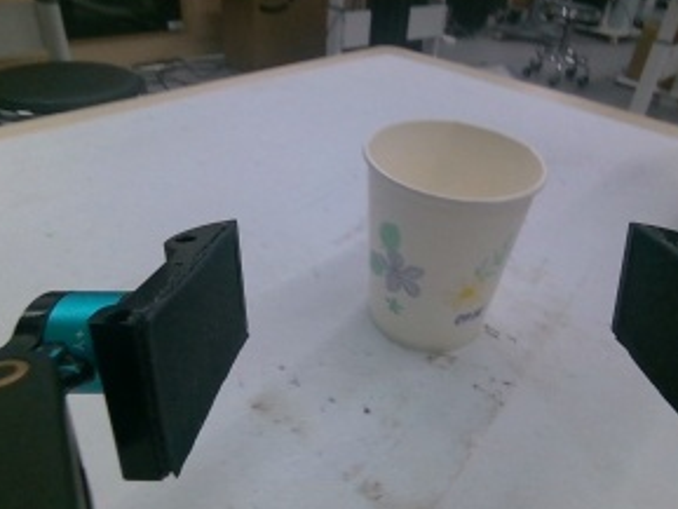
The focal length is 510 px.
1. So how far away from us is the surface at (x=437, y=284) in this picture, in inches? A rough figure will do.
Its depth is about 8 inches.
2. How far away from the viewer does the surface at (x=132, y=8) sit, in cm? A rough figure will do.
Around 247 centimeters.
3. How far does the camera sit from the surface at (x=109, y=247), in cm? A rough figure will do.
Its depth is about 27 centimeters.
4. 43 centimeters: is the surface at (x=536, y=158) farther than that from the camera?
Nope.
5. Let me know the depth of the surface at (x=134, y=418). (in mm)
I'd estimate 73 millimeters.
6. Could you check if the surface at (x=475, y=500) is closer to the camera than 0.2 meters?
Yep.
